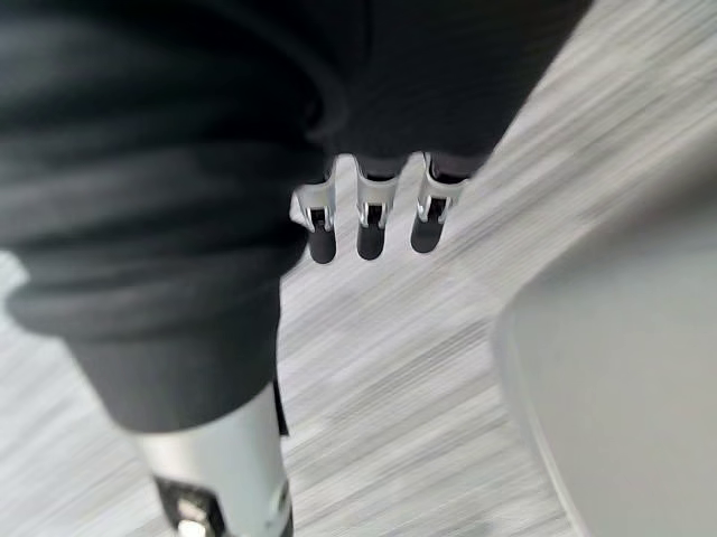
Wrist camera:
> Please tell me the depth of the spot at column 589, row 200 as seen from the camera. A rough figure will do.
54 cm
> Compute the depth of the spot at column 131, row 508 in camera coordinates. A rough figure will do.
79 cm
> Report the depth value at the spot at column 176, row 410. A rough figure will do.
6 cm
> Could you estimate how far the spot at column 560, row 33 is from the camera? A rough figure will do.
6 cm
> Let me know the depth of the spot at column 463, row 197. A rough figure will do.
62 cm
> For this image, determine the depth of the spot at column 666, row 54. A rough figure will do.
53 cm
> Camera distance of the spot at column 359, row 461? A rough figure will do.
61 cm
